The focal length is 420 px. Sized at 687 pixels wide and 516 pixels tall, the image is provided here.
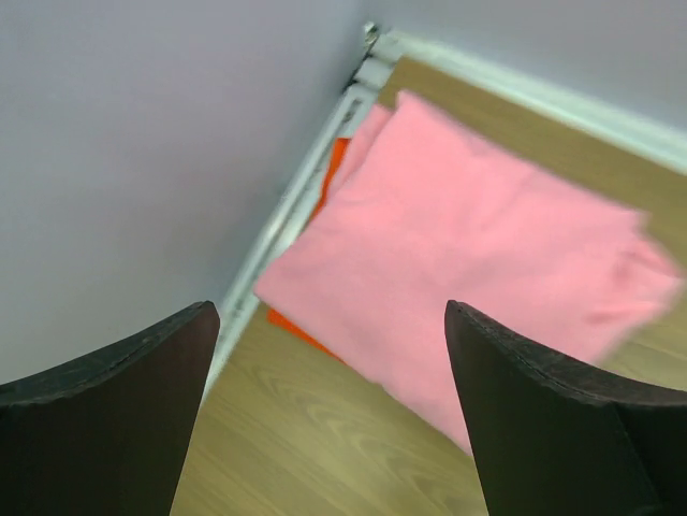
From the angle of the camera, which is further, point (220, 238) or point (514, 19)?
point (220, 238)

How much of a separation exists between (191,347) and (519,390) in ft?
0.300

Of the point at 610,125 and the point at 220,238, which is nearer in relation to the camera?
the point at 610,125

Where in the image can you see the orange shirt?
(295, 326)

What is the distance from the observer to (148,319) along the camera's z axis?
0.384 metres

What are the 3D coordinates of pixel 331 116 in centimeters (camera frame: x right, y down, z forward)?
(-1.6, -15.3, 43.7)

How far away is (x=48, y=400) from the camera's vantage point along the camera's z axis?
6.7cm

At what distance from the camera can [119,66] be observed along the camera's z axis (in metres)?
0.238

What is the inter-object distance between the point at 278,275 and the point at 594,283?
0.835 ft

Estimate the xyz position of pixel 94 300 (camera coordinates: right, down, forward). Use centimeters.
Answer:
(-19.0, 2.8, 31.5)

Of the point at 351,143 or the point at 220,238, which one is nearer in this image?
the point at 351,143

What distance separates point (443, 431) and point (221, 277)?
0.255 metres

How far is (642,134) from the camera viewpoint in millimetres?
343

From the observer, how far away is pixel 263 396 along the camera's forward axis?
0.383 metres

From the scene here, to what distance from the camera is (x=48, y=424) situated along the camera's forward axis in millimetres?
67

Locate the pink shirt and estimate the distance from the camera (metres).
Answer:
[483,238], 0.350 metres

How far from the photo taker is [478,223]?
354 mm

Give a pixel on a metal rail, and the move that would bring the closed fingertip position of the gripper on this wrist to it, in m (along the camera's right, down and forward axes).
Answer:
(295,205), offset (-0.045, -0.074, 0.269)

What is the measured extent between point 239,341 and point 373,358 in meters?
0.139

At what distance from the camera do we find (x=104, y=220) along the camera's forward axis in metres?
0.285
